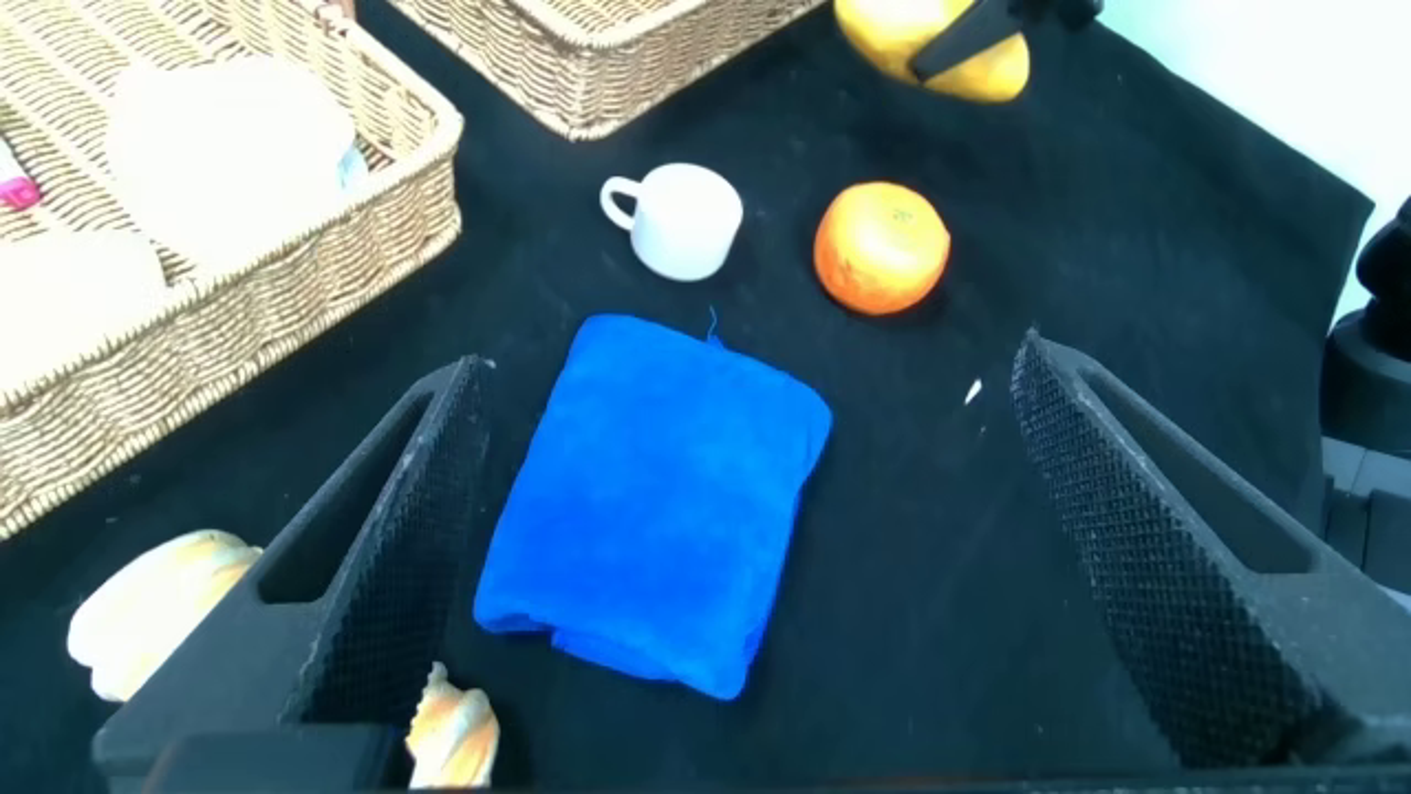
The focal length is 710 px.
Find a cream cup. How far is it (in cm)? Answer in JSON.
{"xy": [686, 221], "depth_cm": 36.6}
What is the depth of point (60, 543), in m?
0.261
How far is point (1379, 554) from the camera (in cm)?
45.4
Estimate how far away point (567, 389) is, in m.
0.318
